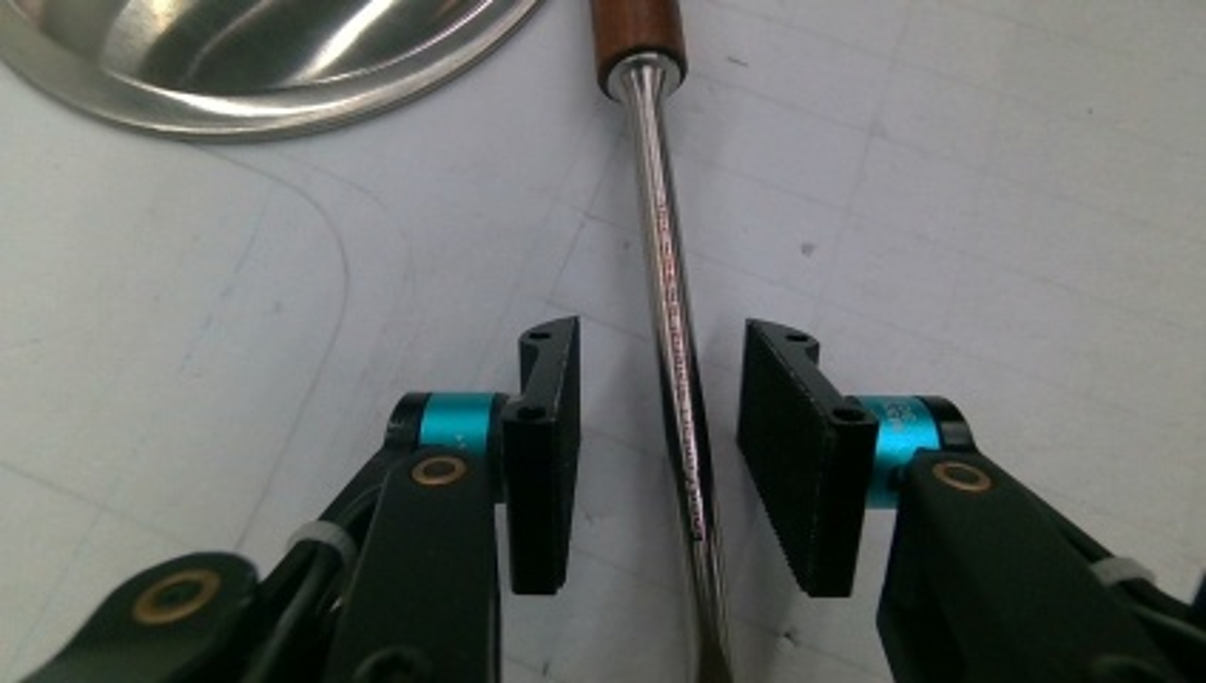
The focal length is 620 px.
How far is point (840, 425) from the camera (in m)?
0.068
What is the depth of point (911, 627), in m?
0.065
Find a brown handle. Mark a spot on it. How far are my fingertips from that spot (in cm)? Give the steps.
Where the fingertips would meet: pixel (659, 376), depth ≈ 11.2 cm
Brown handle: pixel (649, 35), depth ≈ 10.9 cm
Ahead = object depth - fingertip depth = 10.9 - 11.2 = -0.3 cm
Right of the fingertips ≈ -0.2 cm
Down from the fingertips ≈ -6.0 cm
Total distance = sqrt(ahead^2 + right^2 + down^2) = sqrt((-0.3)^2 + (-0.2)^2 + (-6.0)^2) = 6.0 cm
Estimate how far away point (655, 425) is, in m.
0.109
